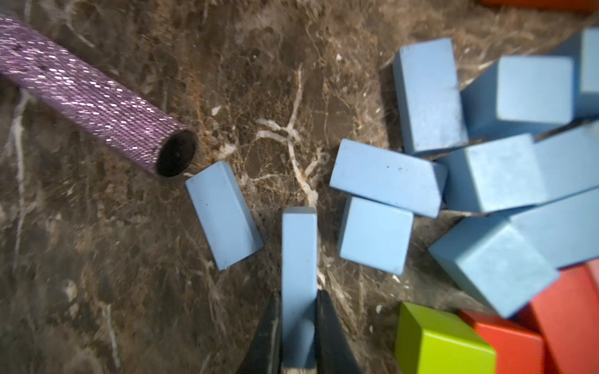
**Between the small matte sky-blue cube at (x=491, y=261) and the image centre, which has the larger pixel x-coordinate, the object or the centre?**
the object

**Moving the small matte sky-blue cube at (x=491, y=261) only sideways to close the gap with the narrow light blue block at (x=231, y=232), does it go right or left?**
left

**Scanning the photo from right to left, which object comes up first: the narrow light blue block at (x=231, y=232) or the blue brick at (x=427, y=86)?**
the blue brick

